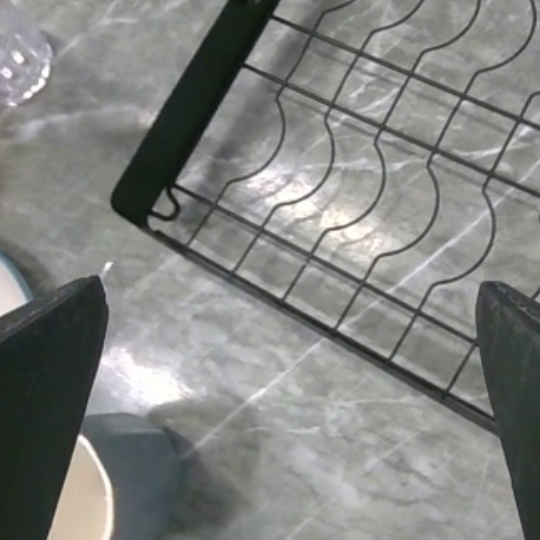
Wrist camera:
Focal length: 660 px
how far is the mug at (121, 492) in front of gripper along the direction its pointing
(Unit: millimetres) Roughly is fine. Answer in JSON.
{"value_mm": 13}

Is the mug at (121, 492) right of the gripper or left of it? Answer in JSON.
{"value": "left"}

